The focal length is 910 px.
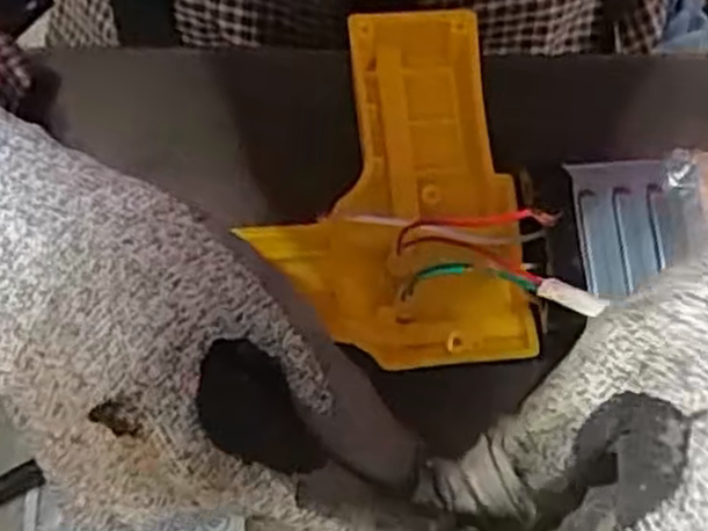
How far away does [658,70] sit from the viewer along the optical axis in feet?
1.067

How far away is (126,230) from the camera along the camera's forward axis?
8.73 inches

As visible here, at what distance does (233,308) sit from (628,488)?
0.328ft

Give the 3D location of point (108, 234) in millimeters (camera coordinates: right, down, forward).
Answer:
(-56, -6, 221)

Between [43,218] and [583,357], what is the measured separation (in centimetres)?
12.9

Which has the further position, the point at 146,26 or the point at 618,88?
the point at 146,26

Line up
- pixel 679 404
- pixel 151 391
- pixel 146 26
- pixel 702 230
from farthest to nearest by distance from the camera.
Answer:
1. pixel 146 26
2. pixel 702 230
3. pixel 151 391
4. pixel 679 404

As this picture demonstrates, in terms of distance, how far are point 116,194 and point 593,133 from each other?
18.0cm

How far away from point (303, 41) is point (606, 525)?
0.356 meters

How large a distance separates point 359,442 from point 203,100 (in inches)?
6.45

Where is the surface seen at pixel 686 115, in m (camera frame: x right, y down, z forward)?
(0.120, -0.054, 0.320)

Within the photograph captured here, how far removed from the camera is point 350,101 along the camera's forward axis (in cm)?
32.4

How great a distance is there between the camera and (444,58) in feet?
1.055

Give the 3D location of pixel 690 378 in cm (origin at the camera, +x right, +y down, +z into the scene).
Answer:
(7.0, 2.3, 18.0)

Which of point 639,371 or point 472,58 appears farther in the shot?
point 472,58

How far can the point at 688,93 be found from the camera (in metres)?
0.321

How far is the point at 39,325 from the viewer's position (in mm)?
218

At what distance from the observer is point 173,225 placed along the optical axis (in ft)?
0.743

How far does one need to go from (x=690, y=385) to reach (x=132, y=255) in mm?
128

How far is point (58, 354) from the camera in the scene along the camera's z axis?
0.704 ft

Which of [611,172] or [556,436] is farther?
[611,172]

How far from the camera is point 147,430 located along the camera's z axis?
0.665ft

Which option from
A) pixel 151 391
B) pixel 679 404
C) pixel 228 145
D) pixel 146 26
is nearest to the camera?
pixel 679 404
